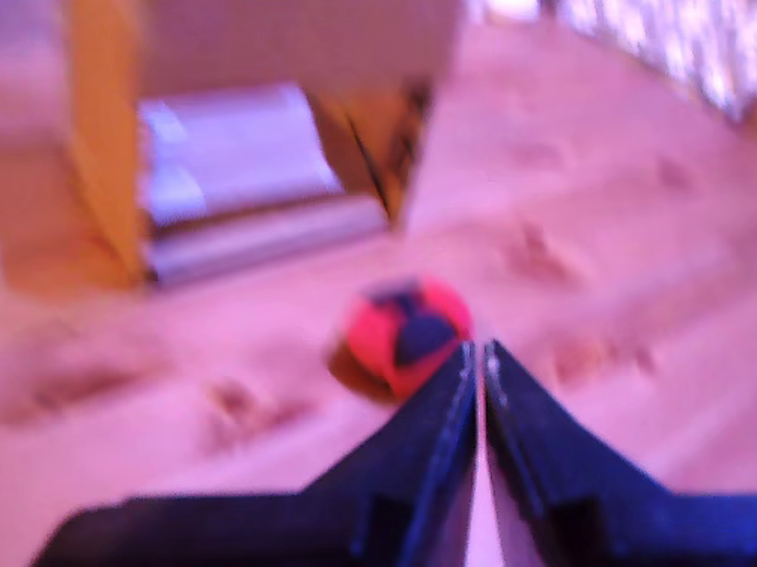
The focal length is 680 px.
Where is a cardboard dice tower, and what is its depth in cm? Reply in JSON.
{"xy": [264, 23], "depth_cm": 28.4}
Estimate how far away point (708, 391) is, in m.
0.34
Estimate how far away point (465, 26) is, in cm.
61.9
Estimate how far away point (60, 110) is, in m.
0.39
